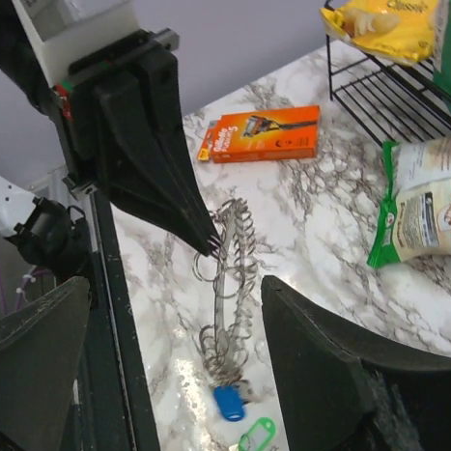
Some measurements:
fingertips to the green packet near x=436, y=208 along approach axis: 197 millimetres
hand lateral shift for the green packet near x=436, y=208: Right by 273 millimetres
